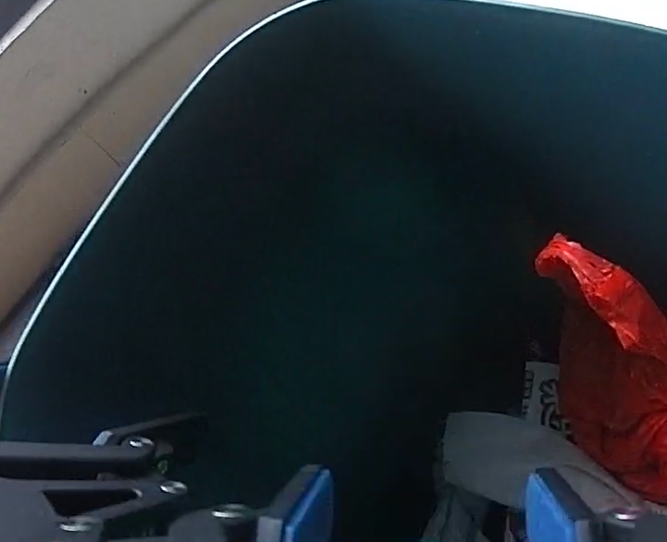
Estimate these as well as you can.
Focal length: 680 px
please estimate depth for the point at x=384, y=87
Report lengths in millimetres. approx. 289 millimetres
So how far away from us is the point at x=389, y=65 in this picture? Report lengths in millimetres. approx. 276 millimetres
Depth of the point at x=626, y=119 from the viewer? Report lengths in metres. approx. 0.213 metres
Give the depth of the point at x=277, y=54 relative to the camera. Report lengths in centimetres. approx. 27.2 centimetres
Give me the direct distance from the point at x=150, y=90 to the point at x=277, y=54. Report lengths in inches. approx. 17.6 inches
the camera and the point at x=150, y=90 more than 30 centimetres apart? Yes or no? yes
